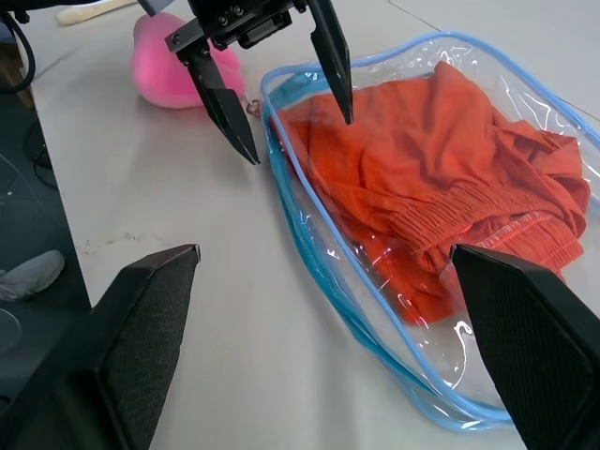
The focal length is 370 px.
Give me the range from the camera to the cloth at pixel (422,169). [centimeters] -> 23.9 cm
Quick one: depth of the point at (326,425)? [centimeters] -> 17.8 cm
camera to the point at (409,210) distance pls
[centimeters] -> 21.6 cm
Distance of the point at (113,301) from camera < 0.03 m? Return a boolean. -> false
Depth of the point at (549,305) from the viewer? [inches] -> 2.5 in
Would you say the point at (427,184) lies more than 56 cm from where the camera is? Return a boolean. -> false
